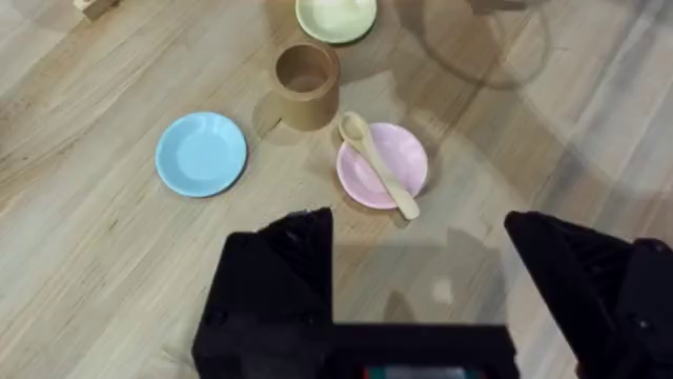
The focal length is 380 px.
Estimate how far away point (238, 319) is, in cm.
10.8
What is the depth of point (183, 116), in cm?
35.7
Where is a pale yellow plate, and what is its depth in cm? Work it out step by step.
Location: (334, 20)
Endpoints: (299, 21), (373, 21)
Size in the image = 373 - 299 = 74 px
True size: about 7.3 cm
Distance = focal length * true size / size in the image = 380 * 7.3 / 74 = 37.5 cm
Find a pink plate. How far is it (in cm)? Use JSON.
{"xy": [398, 145], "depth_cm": 34.3}
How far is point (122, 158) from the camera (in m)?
0.346
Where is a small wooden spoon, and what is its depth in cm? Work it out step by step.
Location: (353, 126)
Endpoints: (342, 115), (419, 212)
Size in the image = sqrt((419 - 342)^2 + (212 - 115)^2) = 124 px
True size: about 10.9 cm
Distance = focal length * true size / size in the image = 380 * 10.9 / 124 = 33.4 cm
